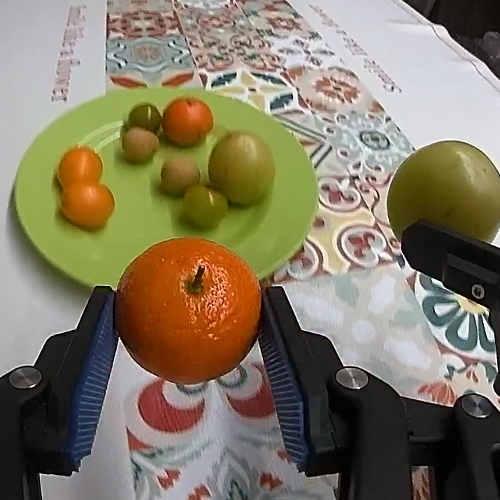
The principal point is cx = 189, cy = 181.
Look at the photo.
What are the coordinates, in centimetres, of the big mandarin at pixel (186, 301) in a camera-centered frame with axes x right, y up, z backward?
0.0, -2.7, -10.1
